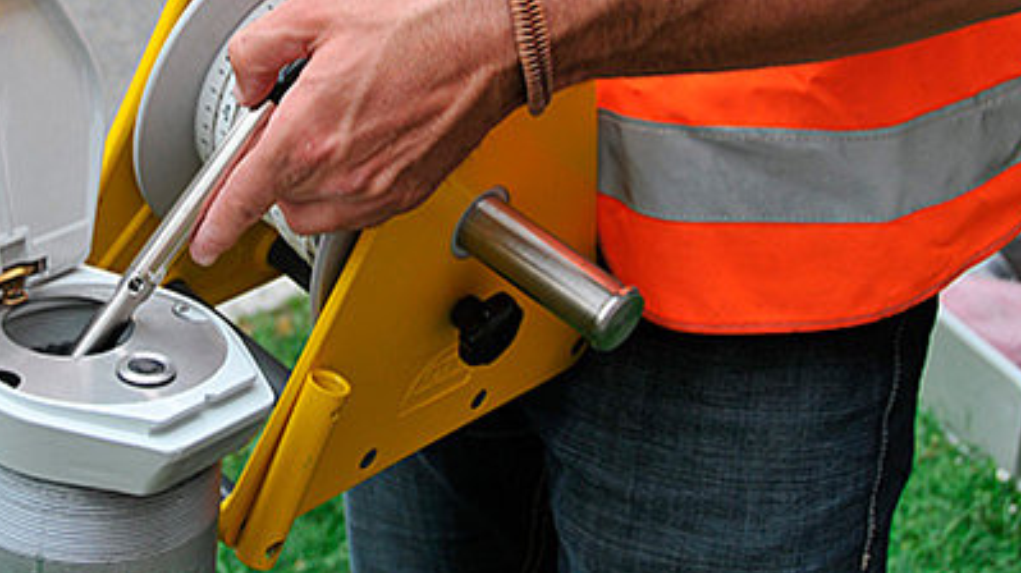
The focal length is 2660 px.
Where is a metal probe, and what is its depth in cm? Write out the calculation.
Location: (180, 221)
Edges: (80, 356), (298, 60)
Size in the image = sqrt((298 - 80)^2 + (356 - 60)^2) = 368 px
True size: about 14.3 cm
Depth = focal length * true size / size in the image = 2660 * 14.3 / 368 = 103.4 cm
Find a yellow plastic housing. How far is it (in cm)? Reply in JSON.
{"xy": [400, 262], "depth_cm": 104.7}
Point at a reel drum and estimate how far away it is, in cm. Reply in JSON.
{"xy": [211, 78], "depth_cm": 111.4}
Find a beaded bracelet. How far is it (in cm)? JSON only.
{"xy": [528, 24], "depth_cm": 99.5}
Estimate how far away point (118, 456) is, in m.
0.966
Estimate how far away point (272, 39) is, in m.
1.020
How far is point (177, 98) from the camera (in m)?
1.121
